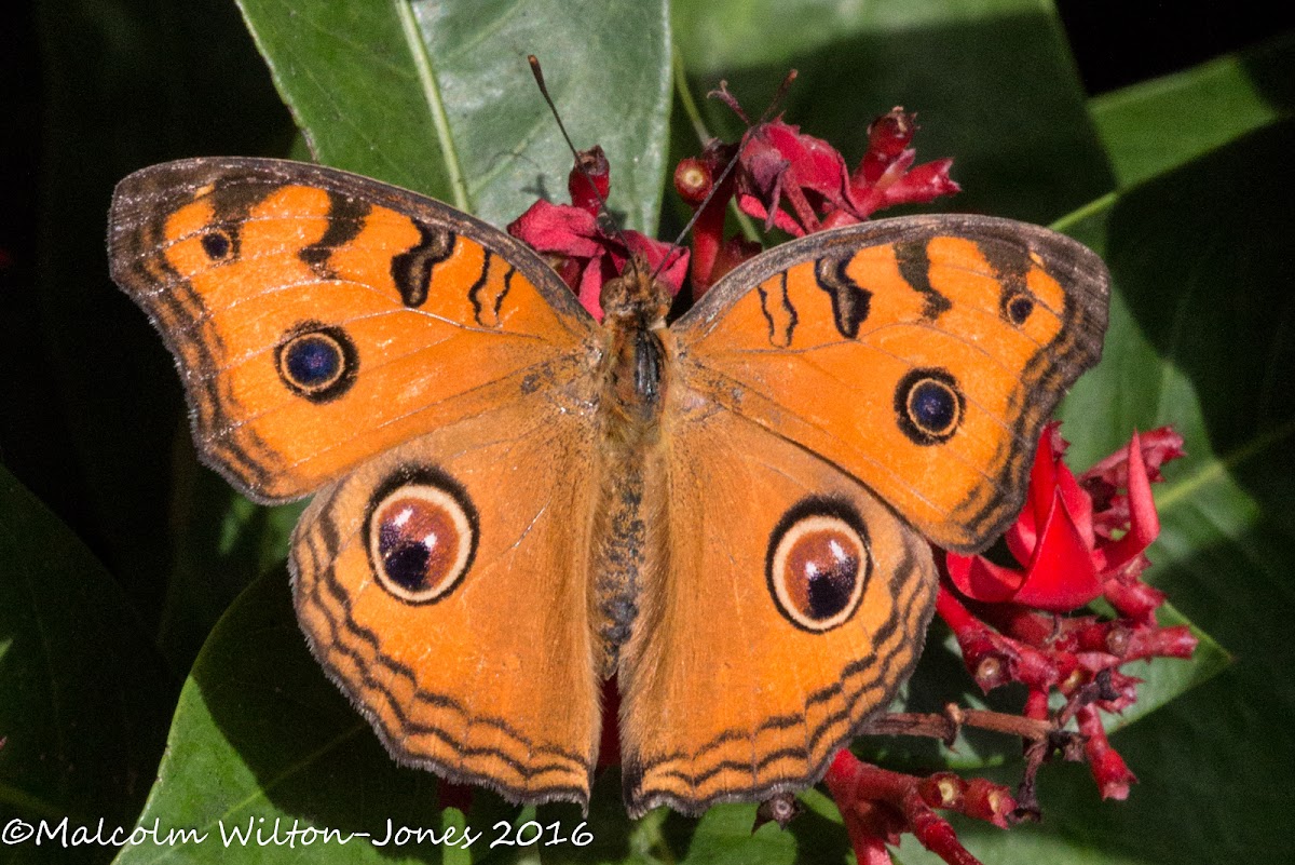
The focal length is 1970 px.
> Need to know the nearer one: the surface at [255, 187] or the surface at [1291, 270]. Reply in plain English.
Between the surface at [255, 187] and the surface at [1291, 270], the lens is nearest to the surface at [255, 187].
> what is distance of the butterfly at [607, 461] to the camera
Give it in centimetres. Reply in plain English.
The range from the camera to the butterfly at [607, 461] is 11.8 centimeters.
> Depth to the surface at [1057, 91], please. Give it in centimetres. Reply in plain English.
Relative to the camera, the surface at [1057, 91] sits at a depth of 14.1 centimeters.
